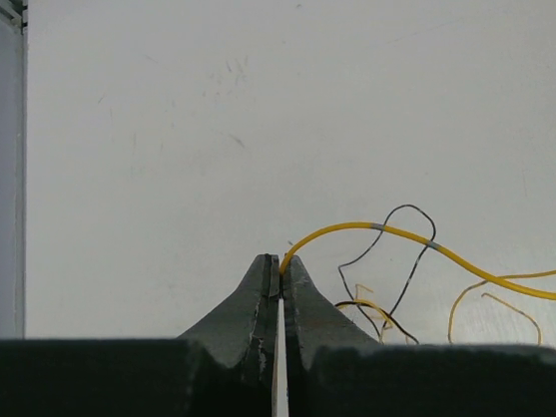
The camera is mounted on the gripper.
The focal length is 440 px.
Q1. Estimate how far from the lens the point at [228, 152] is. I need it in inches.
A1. 17.3 inches

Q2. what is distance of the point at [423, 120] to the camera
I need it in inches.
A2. 15.2 inches

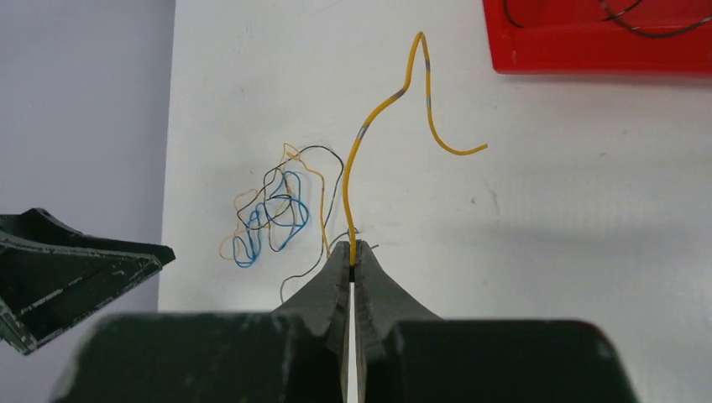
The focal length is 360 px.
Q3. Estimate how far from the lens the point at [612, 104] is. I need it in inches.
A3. 8.5 inches

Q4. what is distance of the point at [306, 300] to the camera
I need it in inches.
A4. 3.3 inches

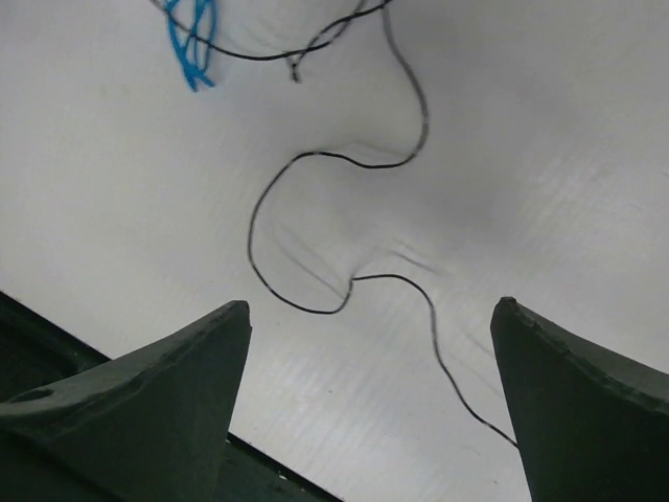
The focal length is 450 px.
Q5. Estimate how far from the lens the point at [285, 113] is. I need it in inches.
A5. 7.8 inches

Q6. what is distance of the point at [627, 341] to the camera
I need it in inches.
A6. 7.7 inches

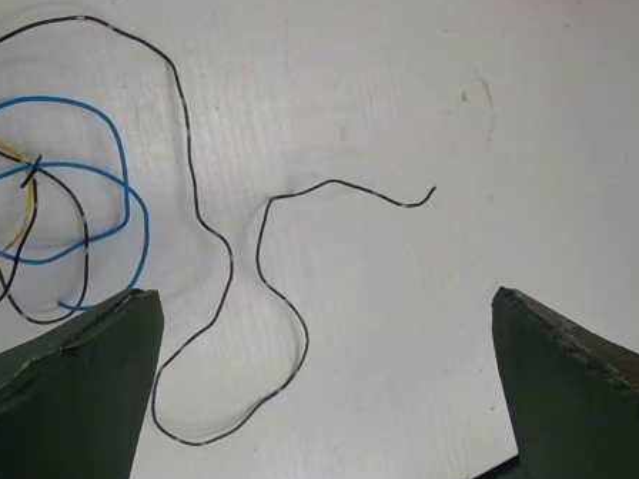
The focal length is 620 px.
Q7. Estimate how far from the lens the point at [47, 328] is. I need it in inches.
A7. 10.4 inches

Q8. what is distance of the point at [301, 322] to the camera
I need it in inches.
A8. 12.5 inches

